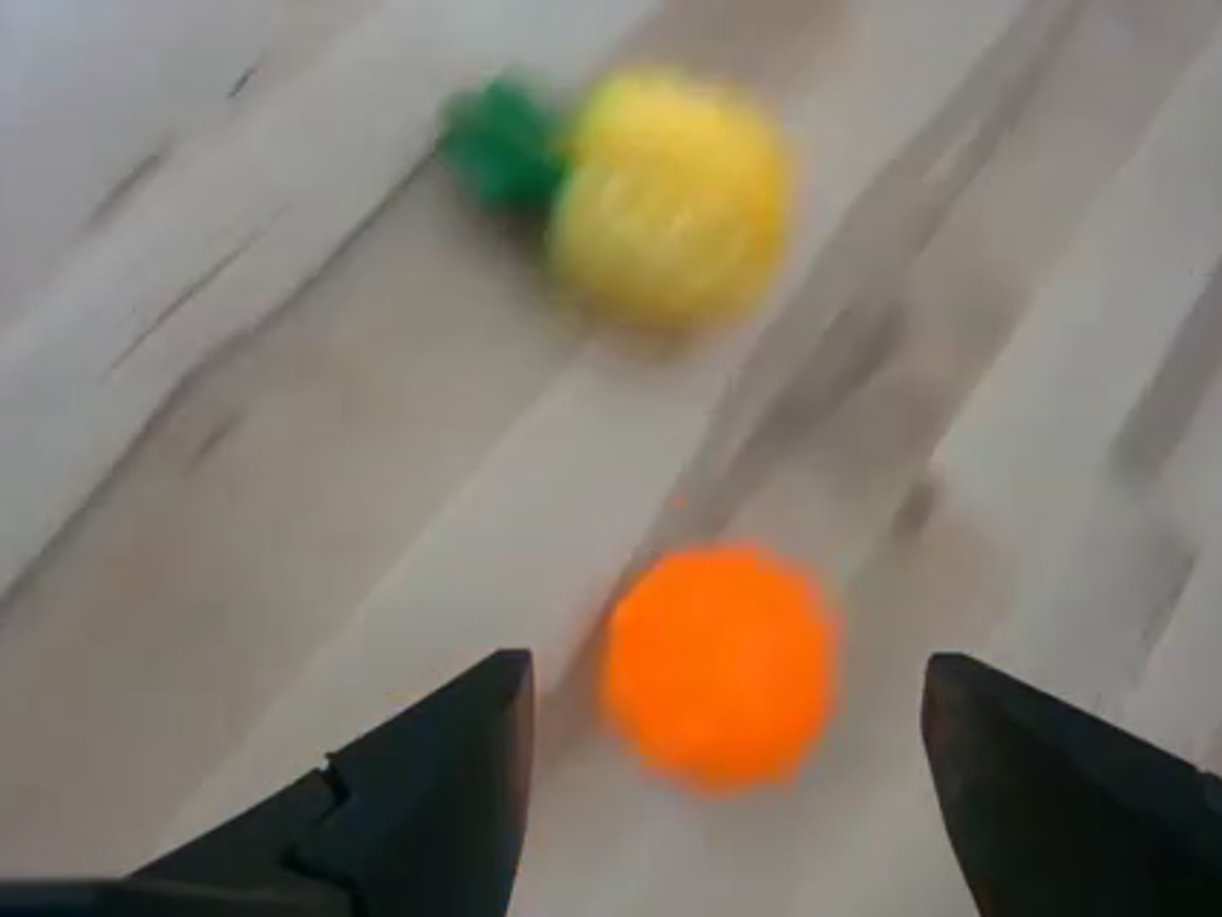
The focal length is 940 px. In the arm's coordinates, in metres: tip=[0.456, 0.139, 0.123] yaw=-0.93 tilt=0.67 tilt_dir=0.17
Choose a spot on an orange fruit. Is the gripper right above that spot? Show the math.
Orange fruit: pixel (719, 664)
Where the gripper would land: (532, 721)
Gap right in the image ≈ 0.029 m
Gap up in the image ≈ 0.010 m
Image right, in the arm's axes = (cos(yaw), sin(yaw)) = (cos(-0.93), sin(-0.93)) = (0.598, -0.802)
Image up, in the arm's axes = (-sin(yaw), cos(yaw)) = (0.802, 0.598)
Move = gap right × image right + gap up × image up = 0.029 × (0.598, -0.802) + 0.010 × (0.802, 0.598) = (0.025, -0.017) m
Target = tip + move = (0.456, 0.139) + (0.025, -0.017) = (0.481, 0.122) m
Distance to move = √(0.025² + (-0.017)²) = 0.030 m
Lined up (within 0.02 m)? 0.030 ≥ 0.02, so no
